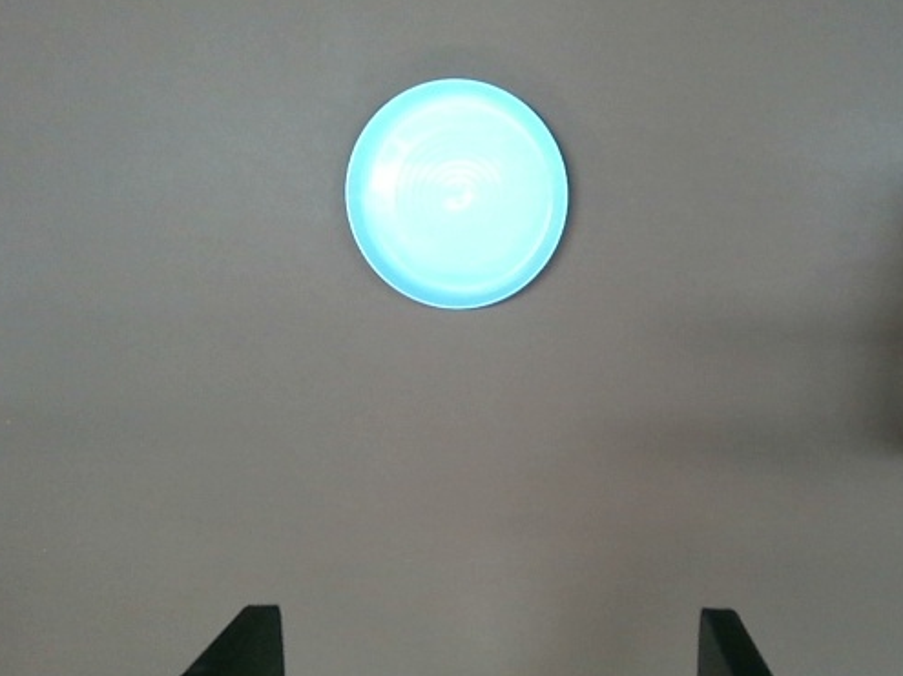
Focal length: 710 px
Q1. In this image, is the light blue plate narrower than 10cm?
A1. No

